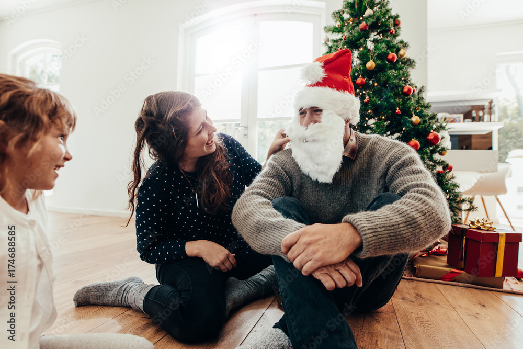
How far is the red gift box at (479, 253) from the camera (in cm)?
134.0
